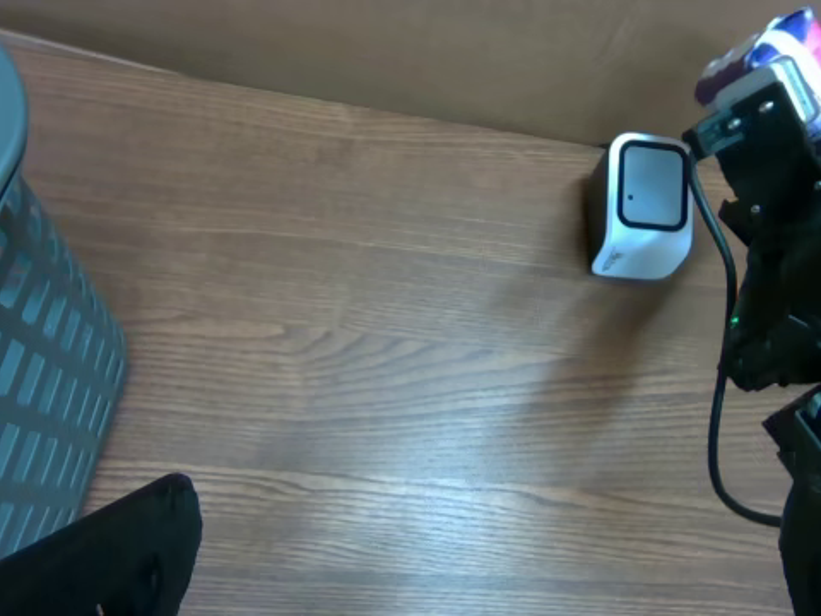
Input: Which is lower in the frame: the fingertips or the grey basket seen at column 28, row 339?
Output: The fingertips.
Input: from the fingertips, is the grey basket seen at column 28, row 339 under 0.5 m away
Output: Yes.
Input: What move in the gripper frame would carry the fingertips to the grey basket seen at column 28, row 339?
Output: Left: 0.235 m, down: 0.067 m, forward: 0.178 m.
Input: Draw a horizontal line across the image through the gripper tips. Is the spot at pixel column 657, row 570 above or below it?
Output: Below.
